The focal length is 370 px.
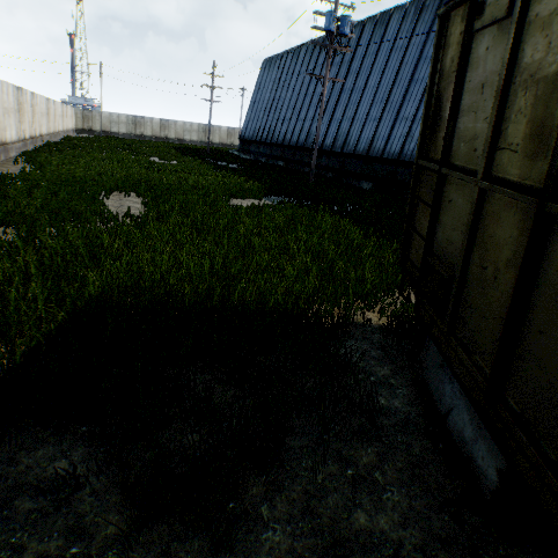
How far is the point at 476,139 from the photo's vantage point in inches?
129

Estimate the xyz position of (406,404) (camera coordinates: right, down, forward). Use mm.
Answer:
(1329, 1292, 4100)

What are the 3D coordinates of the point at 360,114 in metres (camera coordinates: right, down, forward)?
(5.46, -11.27, 24.42)

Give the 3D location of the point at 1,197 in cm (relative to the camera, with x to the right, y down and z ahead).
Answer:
(-732, -218, 926)

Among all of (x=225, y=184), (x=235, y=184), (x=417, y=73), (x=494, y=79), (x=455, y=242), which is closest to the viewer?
(x=494, y=79)

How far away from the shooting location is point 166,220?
8600mm

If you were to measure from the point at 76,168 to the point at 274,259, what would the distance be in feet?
44.1

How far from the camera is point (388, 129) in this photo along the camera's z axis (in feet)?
71.7

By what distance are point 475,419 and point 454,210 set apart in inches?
74.9

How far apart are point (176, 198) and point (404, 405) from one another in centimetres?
1021

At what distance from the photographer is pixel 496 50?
2.97 meters

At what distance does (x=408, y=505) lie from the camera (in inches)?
118

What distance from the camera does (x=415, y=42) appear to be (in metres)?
21.0

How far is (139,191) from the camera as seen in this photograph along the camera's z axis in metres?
13.0

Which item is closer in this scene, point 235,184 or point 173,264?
point 173,264

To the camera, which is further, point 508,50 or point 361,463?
point 361,463

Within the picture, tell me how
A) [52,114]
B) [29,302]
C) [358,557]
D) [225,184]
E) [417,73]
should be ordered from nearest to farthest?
[358,557] → [29,302] → [225,184] → [417,73] → [52,114]

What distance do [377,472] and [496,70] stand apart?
11.3ft

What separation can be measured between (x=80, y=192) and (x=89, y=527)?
11.6 metres

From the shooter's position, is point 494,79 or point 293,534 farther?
point 494,79

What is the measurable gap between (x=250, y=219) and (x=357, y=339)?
5597 mm

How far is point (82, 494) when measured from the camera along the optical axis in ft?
8.74

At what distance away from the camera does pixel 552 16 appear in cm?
232
